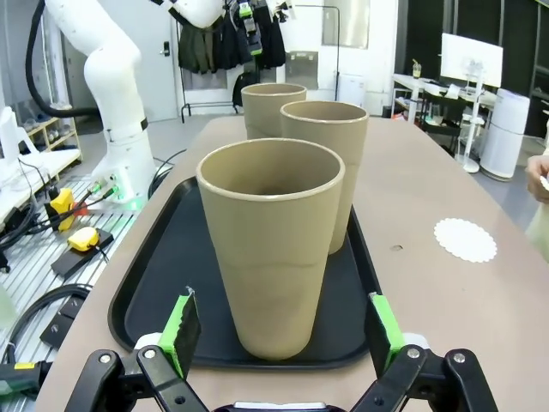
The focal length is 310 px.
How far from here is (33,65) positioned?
226.1cm

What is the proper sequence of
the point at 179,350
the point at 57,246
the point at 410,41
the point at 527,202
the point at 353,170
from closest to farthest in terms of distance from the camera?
the point at 179,350
the point at 353,170
the point at 57,246
the point at 527,202
the point at 410,41

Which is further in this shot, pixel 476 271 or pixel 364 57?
pixel 364 57

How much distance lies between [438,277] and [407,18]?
425.8 cm

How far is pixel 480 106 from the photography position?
2618 millimetres

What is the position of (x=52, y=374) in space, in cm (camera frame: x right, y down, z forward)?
(-20.3, 14.4, 20.4)

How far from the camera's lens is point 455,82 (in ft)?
8.11

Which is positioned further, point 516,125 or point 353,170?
point 516,125

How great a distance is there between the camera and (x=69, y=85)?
390.9 centimetres

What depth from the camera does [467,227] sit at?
39.1 cm

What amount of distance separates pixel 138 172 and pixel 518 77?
16.795 ft

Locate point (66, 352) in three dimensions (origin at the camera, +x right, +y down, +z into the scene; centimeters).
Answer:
(-19.8, 12.9, 22.7)

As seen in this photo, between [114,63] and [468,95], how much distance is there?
9.527 ft

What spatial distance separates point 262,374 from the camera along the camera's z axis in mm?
229

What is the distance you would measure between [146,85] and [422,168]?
4.12m

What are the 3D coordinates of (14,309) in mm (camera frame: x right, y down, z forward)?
(-505, 180, 427)

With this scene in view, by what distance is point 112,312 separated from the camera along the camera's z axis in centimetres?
26.0

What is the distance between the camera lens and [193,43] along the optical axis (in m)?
3.26

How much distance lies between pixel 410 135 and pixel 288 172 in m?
0.64

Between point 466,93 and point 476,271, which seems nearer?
point 476,271

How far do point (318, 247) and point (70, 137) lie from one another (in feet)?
12.27

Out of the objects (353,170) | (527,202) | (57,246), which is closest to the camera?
(353,170)

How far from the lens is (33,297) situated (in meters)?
0.46
